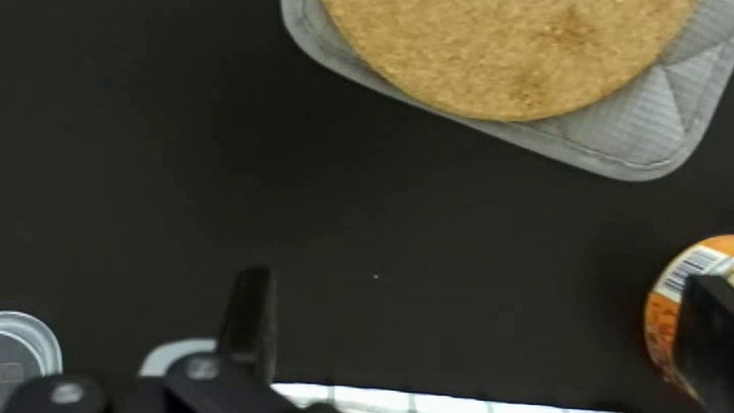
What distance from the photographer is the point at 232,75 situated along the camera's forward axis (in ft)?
1.062

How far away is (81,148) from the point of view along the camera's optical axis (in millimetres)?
320

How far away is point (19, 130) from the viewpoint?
31.5 cm

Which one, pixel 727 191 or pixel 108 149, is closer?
pixel 108 149

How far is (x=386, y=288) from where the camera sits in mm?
350

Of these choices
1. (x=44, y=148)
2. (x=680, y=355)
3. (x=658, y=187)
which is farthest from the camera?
(x=658, y=187)

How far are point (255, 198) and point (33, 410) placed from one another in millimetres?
236

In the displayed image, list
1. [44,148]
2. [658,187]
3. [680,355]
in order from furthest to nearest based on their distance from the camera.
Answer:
1. [658,187]
2. [44,148]
3. [680,355]

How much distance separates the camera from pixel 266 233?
337mm

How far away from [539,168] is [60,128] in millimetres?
214

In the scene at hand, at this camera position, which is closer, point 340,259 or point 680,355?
point 680,355

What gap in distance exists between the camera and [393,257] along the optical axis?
1.139 feet

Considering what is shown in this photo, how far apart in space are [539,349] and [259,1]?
20.8cm

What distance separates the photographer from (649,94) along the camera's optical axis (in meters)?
0.344

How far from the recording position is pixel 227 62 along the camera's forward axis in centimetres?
32.2

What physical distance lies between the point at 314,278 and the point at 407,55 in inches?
4.28

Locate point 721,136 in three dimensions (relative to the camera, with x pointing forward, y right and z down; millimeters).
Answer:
(359, 165, -33)

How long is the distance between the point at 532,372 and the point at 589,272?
56 millimetres

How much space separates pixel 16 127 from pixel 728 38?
1.037 ft

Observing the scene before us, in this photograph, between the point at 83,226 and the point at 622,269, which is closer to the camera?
the point at 83,226

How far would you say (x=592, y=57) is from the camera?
327mm

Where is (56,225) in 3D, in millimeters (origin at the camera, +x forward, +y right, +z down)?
(325, -137, 8)

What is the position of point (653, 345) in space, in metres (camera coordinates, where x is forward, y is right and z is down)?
(0.365, 0.137, 0.066)
